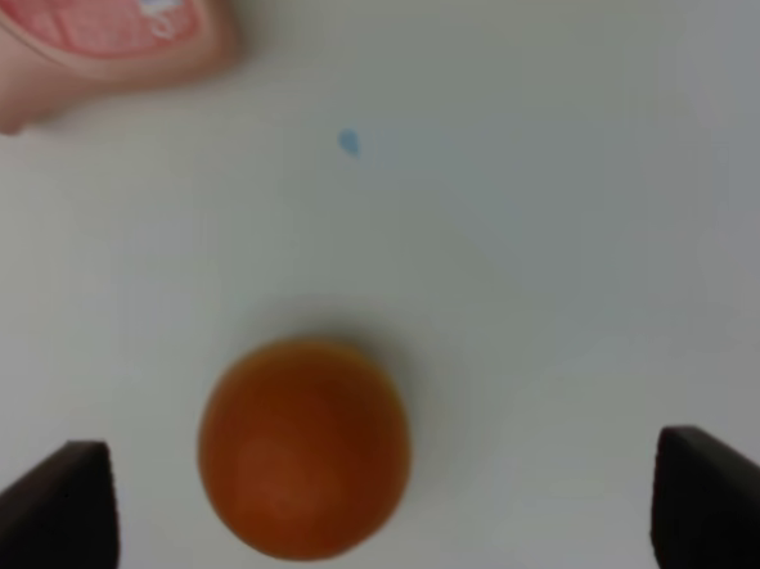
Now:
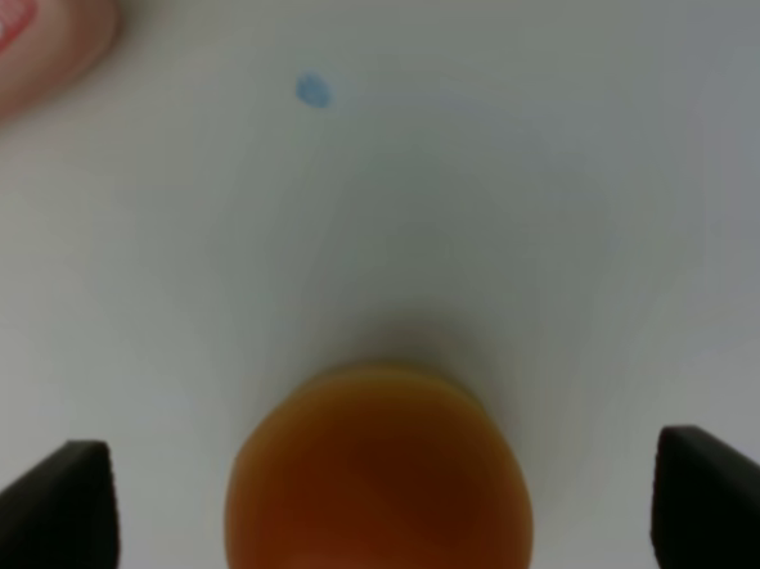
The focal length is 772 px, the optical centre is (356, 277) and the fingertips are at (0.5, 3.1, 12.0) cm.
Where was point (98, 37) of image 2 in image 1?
[226, 60]
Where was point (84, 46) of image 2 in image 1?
[216, 62]
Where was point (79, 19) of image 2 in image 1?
[220, 44]
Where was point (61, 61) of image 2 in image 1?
[199, 65]
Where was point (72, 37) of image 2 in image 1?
[212, 53]
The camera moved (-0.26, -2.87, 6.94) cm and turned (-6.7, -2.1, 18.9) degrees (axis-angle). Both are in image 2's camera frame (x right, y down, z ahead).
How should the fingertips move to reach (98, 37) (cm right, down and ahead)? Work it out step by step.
Match in image 1: (226, 60)
Lens distortion: small
With the camera's turn undone = (226, 60) rotated by (6.7, 2.1, -18.9) degrees = (170, 14)
Parallax in x = 170 − 98 = 72 px
Pixels from centre = 170 − 356 = -186 px
Depth = (focal length × move right − pixels from centre × move ahead) ÷ parallax = (772 × (-0.26) − (-186) × 6.94) ÷ 72 = (-200.72 − (-1290.84)) ÷ 72 = 1090.12 ÷ 72 = 15.1 cm
Right of the camera = (x − centre x) × depth ÷ focal length = (98 − 356) × 15.1 ÷ 772 = -5.0 cm
Down from the camera = (y − centre y) × depth ÷ focal length = (37 − 277) × 15.1 ÷ 772 = -4.7 cm
From the fingertips = (right, down, depth) − fingertips = (-5.0, -4.7, 15.1) − (0.5, 3.1, 12.0) = (-5.5, -7.8, 3.1) cm
Between the fingers? no
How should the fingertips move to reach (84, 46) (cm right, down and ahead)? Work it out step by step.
Match in image 1: (216, 62)
Lens distortion: small
With the camera's turn undone = (216, 62) rotated by (6.7, 2.1, -18.9) degrees = (161, 20)
Parallax in x = 161 − 84 = 77 px
Pixels from centre = 161 − 356 = -195 px
Depth = (focal length × move right − pixels from centre × move ahead) ÷ parallax = (772 × (-0.26) − (-195) × 6.94) ÷ 77 = (-200.72 − (-1353.3)) ÷ 77 = 1152.58 ÷ 77 = 15.0 cm
Right of the camera = (x − centre x) × depth ÷ focal length = (84 − 356) × 15.0 ÷ 772 = -5.3 cm
Down from the camera = (y − centre y) × depth ÷ focal length = (46 − 277) × 15.0 ÷ 772 = -4.5 cm
From the fingertips = (right, down, depth) − fingertips = (-5.3, -4.5, 15.0) − (0.5, 3.1, 12.0) = (-5.8, -7.6, 3.0) cm
Between the fingers? no
